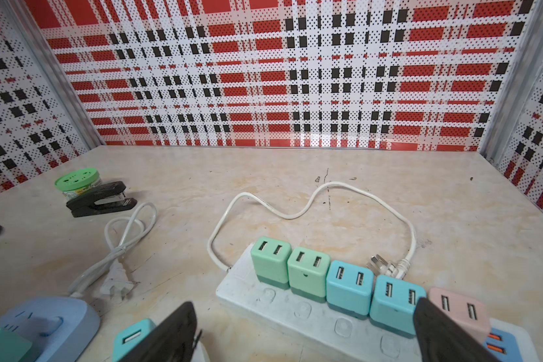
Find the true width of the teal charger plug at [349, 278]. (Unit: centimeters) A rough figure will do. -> 4 centimeters
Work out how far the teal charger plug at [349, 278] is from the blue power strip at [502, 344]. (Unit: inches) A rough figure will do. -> 6 inches
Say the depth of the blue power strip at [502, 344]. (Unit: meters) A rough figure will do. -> 0.19 meters
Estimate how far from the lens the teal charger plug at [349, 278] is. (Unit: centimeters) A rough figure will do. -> 20 centimeters
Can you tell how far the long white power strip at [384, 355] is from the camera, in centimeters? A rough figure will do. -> 19 centimeters
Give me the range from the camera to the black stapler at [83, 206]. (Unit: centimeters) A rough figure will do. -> 41 centimeters
